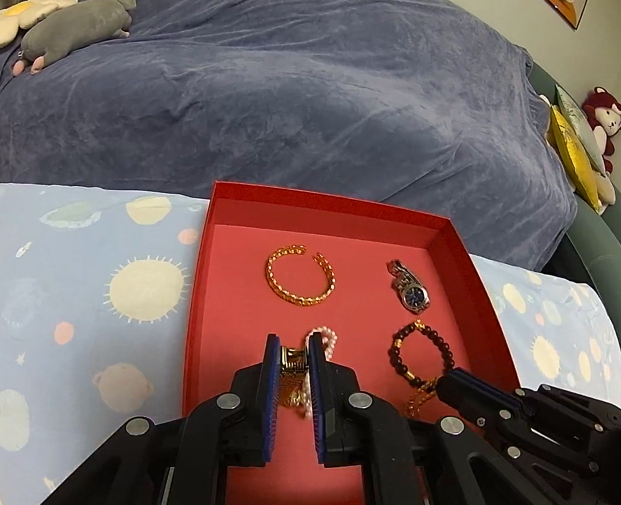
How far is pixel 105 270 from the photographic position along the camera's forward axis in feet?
0.654

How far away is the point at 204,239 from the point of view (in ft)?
0.640

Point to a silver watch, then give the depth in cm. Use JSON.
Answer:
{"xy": [410, 290], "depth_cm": 26.0}

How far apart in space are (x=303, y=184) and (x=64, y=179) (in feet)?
2.206

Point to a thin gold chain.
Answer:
[420,399]

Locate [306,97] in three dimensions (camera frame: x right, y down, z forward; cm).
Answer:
(-0.6, -35.3, 60.9)

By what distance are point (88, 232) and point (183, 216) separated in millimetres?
95

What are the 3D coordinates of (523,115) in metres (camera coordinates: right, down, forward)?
(0.946, -0.622, 0.964)

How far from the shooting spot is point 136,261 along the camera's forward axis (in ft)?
0.707

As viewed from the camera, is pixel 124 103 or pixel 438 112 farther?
pixel 438 112

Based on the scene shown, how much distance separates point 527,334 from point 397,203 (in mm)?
515

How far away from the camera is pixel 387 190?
0.725 metres

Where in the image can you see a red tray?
(200, 284)

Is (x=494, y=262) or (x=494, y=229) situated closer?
(x=494, y=262)

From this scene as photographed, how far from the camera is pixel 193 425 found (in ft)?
0.205

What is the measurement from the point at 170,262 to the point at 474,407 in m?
0.238

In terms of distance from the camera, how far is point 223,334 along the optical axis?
0.650 feet

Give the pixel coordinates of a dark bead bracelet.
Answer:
[421, 352]

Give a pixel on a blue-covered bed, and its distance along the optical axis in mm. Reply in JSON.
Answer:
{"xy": [271, 92], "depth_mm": 592}

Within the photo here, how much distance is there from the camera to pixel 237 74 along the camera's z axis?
1.912 feet

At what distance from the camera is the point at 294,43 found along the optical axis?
781mm

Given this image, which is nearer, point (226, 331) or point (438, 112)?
point (226, 331)

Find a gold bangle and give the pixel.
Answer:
[301,280]
